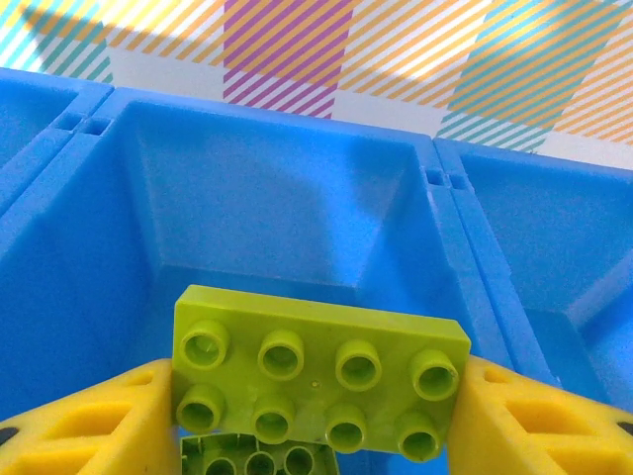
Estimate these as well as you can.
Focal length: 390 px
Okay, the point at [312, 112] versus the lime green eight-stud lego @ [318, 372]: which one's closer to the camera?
The lime green eight-stud lego @ [318, 372].

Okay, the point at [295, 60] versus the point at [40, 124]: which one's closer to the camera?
The point at [40, 124].

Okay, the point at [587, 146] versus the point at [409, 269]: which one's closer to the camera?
The point at [409, 269].

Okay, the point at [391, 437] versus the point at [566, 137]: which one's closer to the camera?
The point at [391, 437].

